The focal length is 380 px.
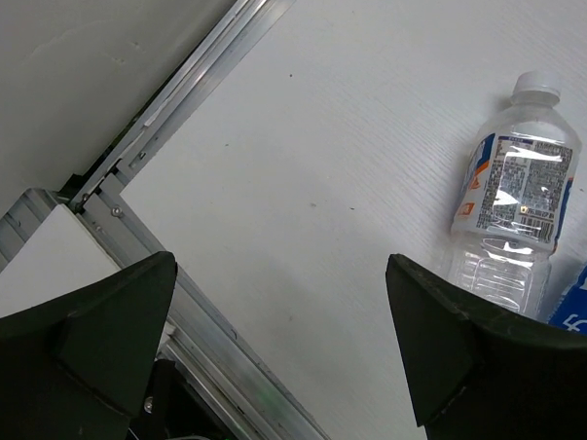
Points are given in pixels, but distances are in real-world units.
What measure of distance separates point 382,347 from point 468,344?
0.262 metres

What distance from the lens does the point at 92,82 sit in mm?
376

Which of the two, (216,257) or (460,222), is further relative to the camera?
(216,257)

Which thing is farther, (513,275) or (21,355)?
(513,275)

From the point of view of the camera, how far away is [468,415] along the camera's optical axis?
80 mm

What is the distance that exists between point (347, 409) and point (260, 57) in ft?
1.090

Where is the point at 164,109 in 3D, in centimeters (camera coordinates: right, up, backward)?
(-14.0, 12.0, -41.2)

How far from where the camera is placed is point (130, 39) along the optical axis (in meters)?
0.373

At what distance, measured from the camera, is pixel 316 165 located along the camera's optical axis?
350 mm

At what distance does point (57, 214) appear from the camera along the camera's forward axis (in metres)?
0.399

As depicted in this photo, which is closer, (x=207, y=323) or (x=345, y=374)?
(x=345, y=374)

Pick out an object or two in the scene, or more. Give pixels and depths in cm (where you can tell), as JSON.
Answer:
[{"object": "blue label", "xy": [586, 299], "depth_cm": 25.6}, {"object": "clear bottle", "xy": [514, 215]}, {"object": "metal rail", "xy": [163, 117], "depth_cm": 40.8}]

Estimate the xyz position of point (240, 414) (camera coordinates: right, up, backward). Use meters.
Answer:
(-0.049, -0.181, -0.354)

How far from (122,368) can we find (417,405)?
8.6cm

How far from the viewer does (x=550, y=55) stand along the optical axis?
0.314m

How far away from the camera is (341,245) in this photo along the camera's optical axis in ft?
1.113

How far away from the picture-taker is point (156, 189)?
384mm

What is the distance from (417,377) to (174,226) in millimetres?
307
